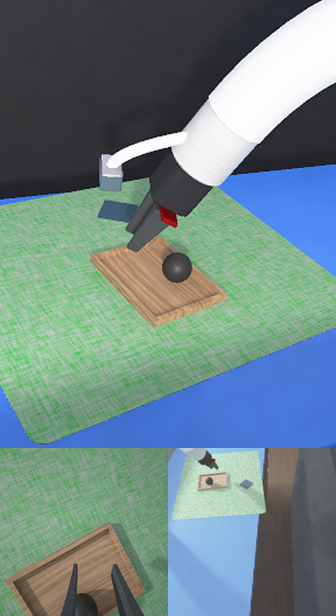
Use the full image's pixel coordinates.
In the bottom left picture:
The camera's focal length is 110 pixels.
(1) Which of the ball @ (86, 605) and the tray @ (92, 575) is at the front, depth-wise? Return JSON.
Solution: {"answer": "ball"}
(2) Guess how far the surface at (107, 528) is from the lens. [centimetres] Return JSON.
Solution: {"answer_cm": 15.0}
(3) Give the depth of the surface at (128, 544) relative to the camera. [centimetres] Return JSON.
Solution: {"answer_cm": 16.1}
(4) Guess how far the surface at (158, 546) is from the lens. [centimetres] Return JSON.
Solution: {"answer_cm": 16.8}
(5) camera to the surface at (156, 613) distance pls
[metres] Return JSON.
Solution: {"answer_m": 0.167}
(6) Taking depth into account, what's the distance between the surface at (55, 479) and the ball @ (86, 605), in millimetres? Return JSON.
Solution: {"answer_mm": 164}
